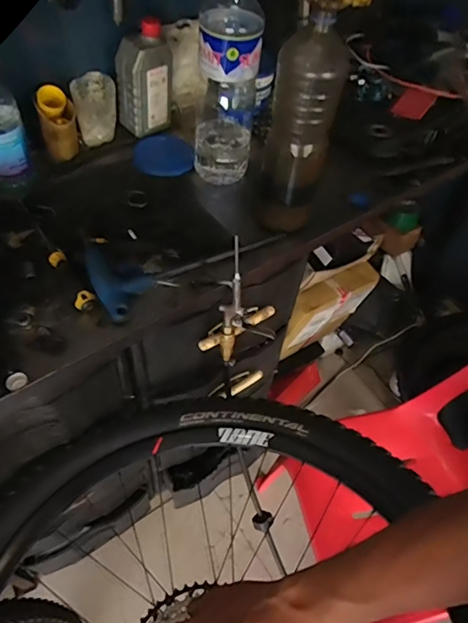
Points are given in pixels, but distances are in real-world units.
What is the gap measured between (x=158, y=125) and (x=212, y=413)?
0.509 m

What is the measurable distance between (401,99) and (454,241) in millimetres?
463

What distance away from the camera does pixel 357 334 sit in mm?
1389

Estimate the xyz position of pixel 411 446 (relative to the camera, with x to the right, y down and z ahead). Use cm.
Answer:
(38.0, 29.0, 102.1)

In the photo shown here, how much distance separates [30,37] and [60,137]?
14.0 centimetres

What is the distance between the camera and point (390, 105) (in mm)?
902

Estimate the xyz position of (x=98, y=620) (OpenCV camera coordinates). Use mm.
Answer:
(-335, 765, 1178)

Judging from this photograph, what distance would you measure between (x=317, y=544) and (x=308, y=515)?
2.13 inches

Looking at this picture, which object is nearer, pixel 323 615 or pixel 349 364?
pixel 323 615

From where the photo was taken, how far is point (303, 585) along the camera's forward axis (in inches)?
16.84

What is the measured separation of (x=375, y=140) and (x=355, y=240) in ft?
0.936

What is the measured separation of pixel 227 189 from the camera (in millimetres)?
812

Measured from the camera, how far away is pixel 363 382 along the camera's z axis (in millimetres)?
1563

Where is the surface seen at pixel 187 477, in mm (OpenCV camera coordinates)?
(-113, 401, 1145)

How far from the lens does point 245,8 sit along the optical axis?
2.051 ft

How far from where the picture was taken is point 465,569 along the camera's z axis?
38.6cm

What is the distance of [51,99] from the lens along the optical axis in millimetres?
716

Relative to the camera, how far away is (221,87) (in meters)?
0.682

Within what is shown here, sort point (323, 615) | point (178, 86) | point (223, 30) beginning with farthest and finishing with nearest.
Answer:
point (178, 86) > point (223, 30) > point (323, 615)

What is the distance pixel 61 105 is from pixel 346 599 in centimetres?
74.0

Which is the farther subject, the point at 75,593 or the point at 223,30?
the point at 75,593

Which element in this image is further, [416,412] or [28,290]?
[416,412]

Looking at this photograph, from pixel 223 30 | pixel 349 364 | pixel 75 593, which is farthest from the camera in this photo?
pixel 349 364
